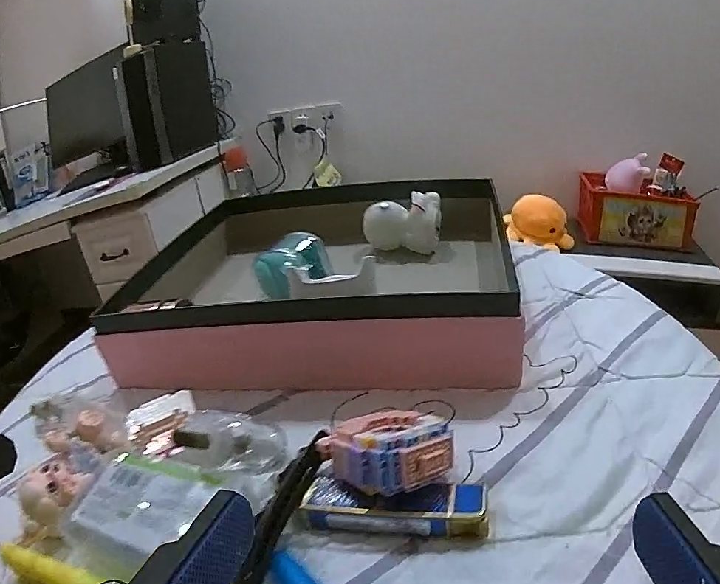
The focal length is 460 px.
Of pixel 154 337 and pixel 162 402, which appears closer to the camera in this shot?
pixel 162 402

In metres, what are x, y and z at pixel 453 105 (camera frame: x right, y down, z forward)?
(0.252, -0.562, 1.259)

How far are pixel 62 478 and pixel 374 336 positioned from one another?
185 millimetres

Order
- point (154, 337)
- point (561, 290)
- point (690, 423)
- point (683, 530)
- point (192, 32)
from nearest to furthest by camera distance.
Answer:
point (683, 530) → point (690, 423) → point (154, 337) → point (561, 290) → point (192, 32)

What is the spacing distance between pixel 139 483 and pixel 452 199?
350mm

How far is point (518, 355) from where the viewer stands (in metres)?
0.226

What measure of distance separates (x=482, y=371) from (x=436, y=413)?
3.4 centimetres

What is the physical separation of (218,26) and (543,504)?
161.6cm

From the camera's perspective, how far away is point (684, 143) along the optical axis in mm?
1090

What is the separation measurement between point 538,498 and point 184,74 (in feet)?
4.699

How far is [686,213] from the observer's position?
0.994 m

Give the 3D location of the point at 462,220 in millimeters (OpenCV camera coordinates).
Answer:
(94, -69, 419)

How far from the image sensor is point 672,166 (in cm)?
110.0

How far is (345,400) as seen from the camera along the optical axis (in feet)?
0.811

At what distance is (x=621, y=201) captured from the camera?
3.436 feet

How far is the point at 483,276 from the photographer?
1.143ft

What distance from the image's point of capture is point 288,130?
141.0 cm

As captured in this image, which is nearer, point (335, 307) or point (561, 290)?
point (335, 307)

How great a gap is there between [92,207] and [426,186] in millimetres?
1043

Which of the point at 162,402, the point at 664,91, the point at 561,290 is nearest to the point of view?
the point at 162,402

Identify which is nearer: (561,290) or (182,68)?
(561,290)

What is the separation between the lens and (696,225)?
1.183 metres

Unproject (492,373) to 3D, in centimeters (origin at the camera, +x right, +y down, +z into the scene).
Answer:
(7.0, 4.3, 23.3)
